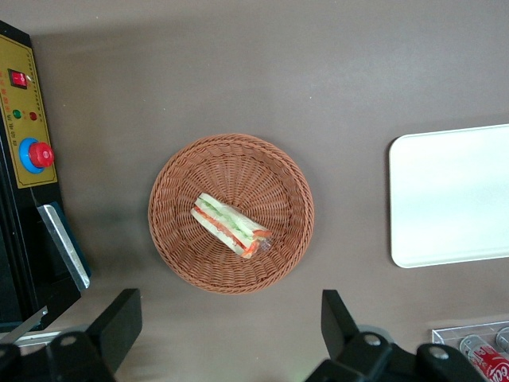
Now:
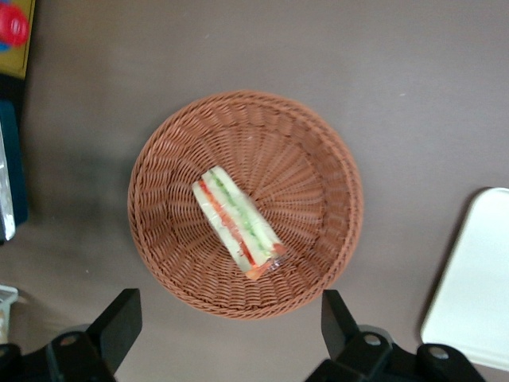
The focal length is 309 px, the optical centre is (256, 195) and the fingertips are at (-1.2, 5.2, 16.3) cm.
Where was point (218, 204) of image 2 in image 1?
[211, 218]
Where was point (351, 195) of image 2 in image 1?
[298, 180]
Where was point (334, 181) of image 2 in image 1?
[284, 174]
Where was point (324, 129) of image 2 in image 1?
[262, 144]
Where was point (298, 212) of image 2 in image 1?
[269, 204]
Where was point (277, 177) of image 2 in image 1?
[246, 185]
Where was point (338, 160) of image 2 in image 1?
[279, 160]
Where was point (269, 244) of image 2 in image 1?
[250, 232]
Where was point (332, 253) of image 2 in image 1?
[301, 223]
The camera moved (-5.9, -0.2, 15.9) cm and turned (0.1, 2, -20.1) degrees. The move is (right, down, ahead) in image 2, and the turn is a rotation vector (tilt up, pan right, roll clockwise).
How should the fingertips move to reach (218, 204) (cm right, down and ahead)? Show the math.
Match in image 1: (211, 218)
Lens distortion: small
Without the rotation = (211, 218) rotated by (-0.1, -2, 20.1) degrees = (195, 200)
Shift in x = 195 - 218 = -23 px
Pixels from centre = 195 - 256 = -61 px
Depth = (focal length × move right - pixels from centre × move ahead) / shift = (309 × (-5.9) - (-61) × 15.9) / (-23) = (-1823.1 - (-969.9)) / (-23) = -853.2 / (-23) = 37.1 cm
Right of the camera = (x - centre x) × depth / focal length = (218 - 256) × 37.1 / 309 = -4.6 cm
Down from the camera = (y - centre y) × depth / focal length = (204 - 195) × 37.1 / 309 = 1.1 cm
Offset = (right, down, depth) - fingertips = (-4.6, 1.1, 37.1) - (-1.2, 5.2, 16.3) = (-3.4, -4.1, 20.8) cm
Is that point where the fingertips would close? no
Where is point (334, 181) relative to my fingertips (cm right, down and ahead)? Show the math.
Match in image 1: (284, 174)
Lens distortion: small
Without the rotation = (284, 174) rotated by (-0.1, -2, 20.1) degrees = (279, 184)
Shift in x = 279 - 334 = -55 px
Pixels from centre = 279 - 256 = 23 px
Depth = (focal length × move right - pixels from centre × move ahead) / shift = (309 × (-5.9) - 23 × 15.9) / (-55) = (-1823.1 - 365.7) / (-55) = -2188.8 / (-55) = 39.8 cm
Right of the camera = (x - centre x) × depth / focal length = (334 - 256) × 39.8 / 309 = 10.0 cm
Down from the camera = (y - centre y) × depth / focal length = (181 - 195) × 39.8 / 309 = -1.8 cm
Offset = (right, down, depth) - fingertips = (10.0, -1.8, 39.8) - (-1.2, 5.2, 16.3) = (11.2, -7.0, 23.5) cm
Is that point where the fingertips would close? no
